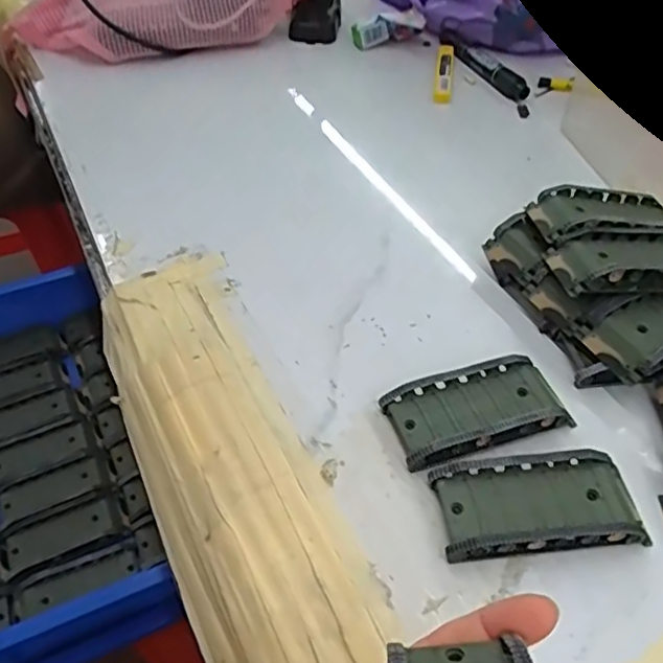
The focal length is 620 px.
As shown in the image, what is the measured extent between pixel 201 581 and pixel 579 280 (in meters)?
0.254

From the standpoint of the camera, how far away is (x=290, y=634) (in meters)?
0.254

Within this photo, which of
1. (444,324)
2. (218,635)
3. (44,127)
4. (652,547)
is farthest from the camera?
(44,127)

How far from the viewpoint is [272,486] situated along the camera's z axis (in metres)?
0.298

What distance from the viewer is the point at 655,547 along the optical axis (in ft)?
0.954

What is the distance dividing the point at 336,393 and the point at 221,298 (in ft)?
0.336

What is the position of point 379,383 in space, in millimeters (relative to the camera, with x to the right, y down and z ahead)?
(27, 30, 354)

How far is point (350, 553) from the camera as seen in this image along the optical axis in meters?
0.282

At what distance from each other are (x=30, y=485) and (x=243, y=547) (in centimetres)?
35.8

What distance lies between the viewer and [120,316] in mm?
389

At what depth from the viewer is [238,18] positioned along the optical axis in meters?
0.619

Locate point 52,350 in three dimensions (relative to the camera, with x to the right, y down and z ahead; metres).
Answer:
(-0.293, 0.020, 0.649)

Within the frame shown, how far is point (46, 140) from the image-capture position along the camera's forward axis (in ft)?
1.734

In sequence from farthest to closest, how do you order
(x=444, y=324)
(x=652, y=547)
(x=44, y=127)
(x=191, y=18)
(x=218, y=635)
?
(x=191, y=18)
(x=44, y=127)
(x=444, y=324)
(x=652, y=547)
(x=218, y=635)

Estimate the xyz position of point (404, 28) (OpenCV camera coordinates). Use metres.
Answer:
(0.076, -0.318, 0.648)

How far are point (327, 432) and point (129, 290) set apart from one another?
0.546 feet

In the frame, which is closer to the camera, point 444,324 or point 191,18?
point 444,324

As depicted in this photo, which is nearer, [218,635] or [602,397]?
[218,635]

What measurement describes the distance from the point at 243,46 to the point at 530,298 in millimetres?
432

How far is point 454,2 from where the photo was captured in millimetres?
639

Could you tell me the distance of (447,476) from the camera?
0.302 meters

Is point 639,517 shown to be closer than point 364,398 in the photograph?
Yes

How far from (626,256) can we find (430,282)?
11.9 cm
